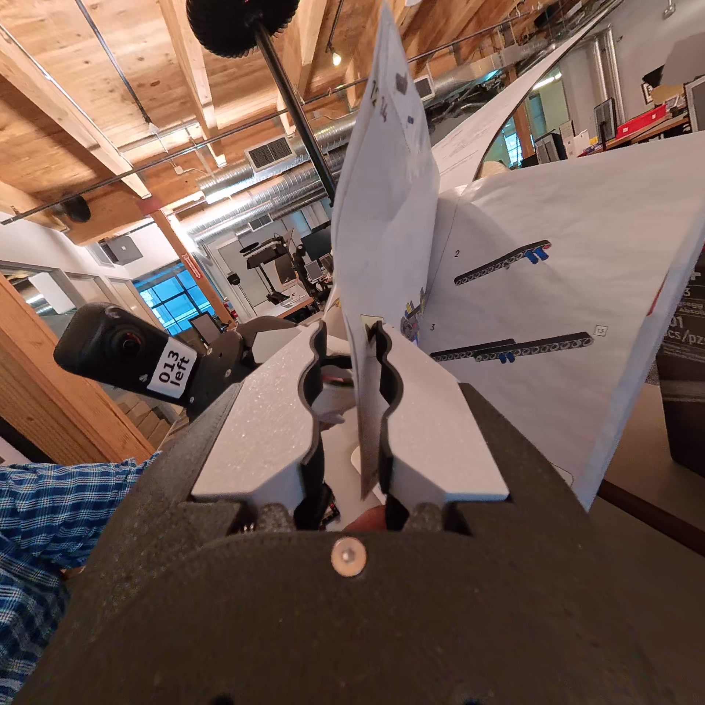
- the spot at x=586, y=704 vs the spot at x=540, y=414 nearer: The spot at x=586, y=704
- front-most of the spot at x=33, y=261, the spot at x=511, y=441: The spot at x=511, y=441
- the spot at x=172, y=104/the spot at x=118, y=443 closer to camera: The spot at x=118, y=443
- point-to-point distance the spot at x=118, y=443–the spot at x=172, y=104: 4.48 m
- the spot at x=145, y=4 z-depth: 2.41 m
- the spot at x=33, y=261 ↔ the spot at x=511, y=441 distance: 4.93 m
